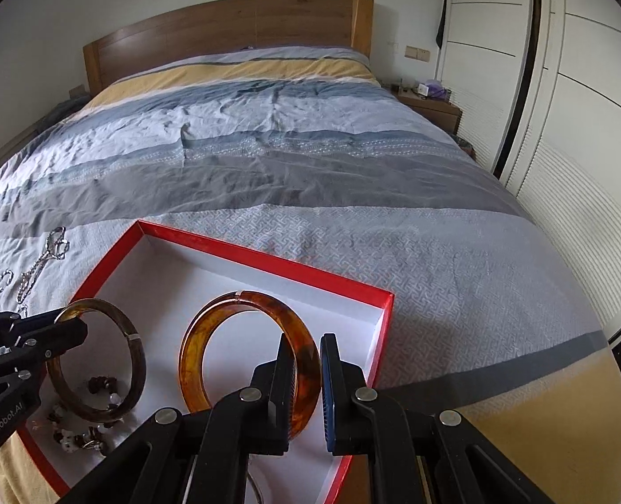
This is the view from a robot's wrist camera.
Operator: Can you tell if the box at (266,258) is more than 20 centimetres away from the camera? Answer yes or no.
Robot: No.
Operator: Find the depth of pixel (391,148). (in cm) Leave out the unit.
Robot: 41.4
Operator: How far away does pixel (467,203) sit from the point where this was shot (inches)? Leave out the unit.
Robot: 11.6
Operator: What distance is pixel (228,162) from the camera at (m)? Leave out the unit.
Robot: 0.351
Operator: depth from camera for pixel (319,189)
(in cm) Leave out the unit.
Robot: 29.5
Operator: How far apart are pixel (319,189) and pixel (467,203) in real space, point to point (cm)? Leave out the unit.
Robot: 18.3
